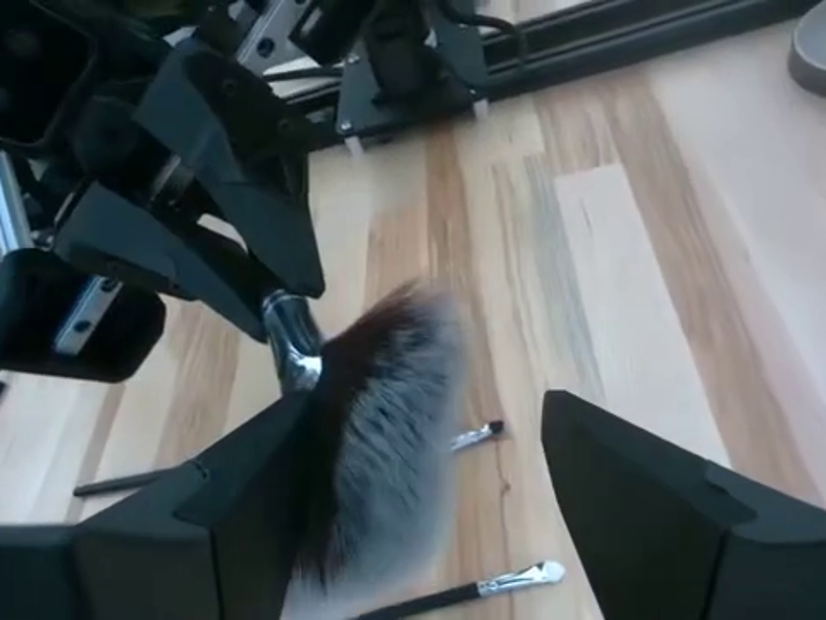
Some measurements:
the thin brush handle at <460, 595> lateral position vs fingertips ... right 1.0 inches
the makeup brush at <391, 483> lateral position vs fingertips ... left 0.3 inches
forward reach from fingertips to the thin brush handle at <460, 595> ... 3.3 inches
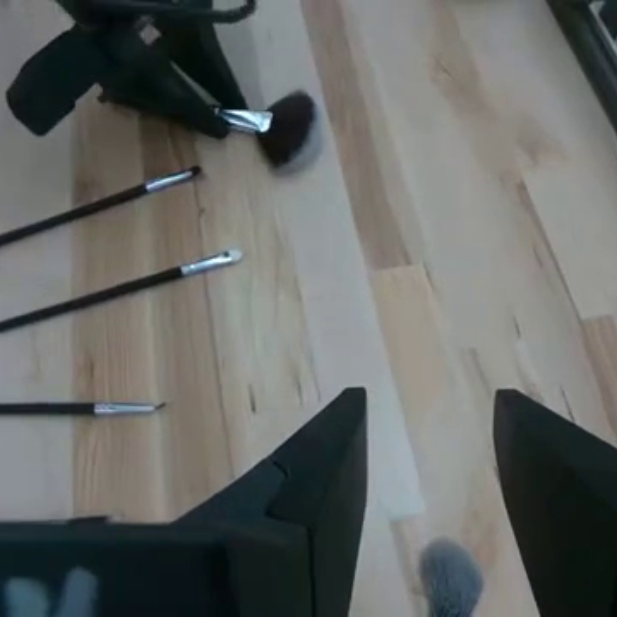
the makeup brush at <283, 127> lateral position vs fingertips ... left 3.1 inches
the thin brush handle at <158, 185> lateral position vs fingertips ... left 6.0 inches
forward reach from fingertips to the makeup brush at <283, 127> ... 12.5 inches
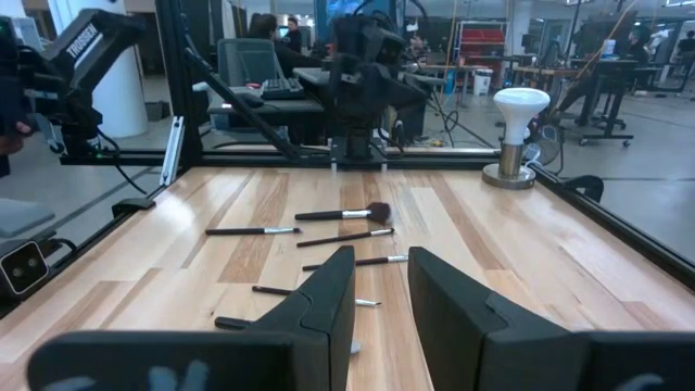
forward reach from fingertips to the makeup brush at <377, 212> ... 15.8 inches
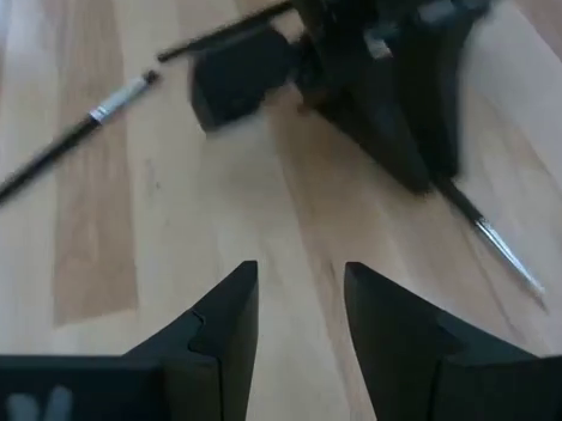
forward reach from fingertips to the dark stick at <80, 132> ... 5.7 inches
